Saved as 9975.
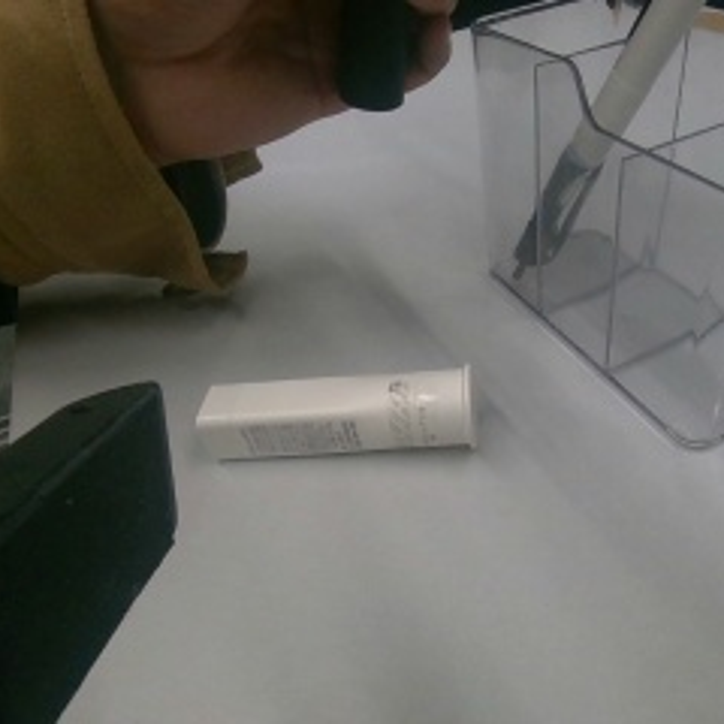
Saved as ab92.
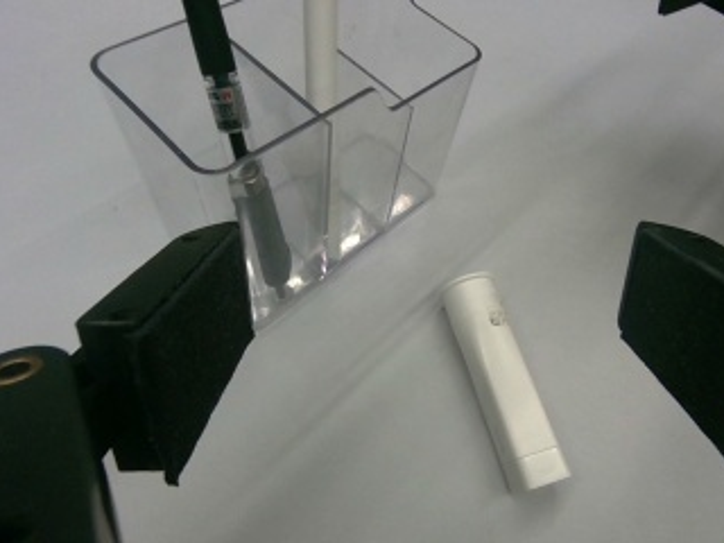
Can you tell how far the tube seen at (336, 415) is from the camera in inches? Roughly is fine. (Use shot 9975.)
The tube seen at (336, 415) lies at roughly 8 inches from the camera.

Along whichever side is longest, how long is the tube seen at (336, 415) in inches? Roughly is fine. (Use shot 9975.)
Lengthwise, the tube seen at (336, 415) comes in at around 3 inches.

